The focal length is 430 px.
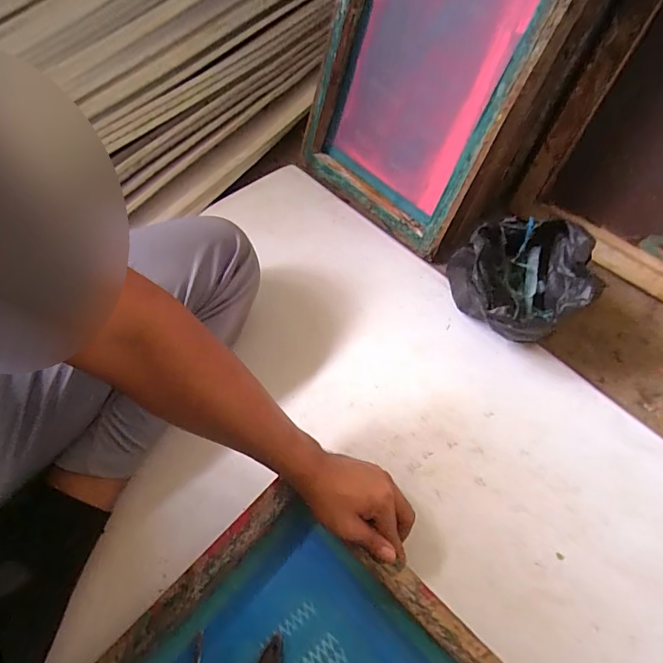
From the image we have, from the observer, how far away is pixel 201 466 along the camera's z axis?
532 millimetres

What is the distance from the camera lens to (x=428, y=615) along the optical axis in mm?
438

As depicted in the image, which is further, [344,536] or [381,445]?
[381,445]

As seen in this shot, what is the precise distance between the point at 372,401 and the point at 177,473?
0.263 meters

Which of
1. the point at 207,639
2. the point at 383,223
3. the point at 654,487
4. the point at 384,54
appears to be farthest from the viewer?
the point at 383,223

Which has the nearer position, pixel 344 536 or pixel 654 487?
pixel 344 536

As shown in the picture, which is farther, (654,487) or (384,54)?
(384,54)

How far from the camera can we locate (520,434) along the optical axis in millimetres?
559

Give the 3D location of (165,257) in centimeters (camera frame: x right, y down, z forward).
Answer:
(-20.4, -9.1, 51.7)

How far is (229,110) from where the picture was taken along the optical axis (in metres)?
0.798

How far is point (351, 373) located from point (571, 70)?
49.6 centimetres

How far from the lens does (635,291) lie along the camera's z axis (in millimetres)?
680

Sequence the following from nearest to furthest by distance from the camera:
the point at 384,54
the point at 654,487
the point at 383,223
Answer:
the point at 654,487
the point at 384,54
the point at 383,223

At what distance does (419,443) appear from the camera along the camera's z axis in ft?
1.836

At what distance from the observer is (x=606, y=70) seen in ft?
1.914

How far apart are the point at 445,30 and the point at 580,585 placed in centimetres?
69.0

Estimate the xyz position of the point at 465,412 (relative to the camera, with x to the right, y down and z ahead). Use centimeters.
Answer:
(17.2, 10.3, 57.4)

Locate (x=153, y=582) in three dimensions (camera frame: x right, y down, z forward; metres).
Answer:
(-0.197, 0.276, 0.478)

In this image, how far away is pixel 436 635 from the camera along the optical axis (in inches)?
17.10

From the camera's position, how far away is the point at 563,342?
2.111 ft

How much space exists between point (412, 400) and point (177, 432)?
304 millimetres

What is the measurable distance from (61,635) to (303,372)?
0.379 metres

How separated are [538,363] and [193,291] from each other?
467 millimetres
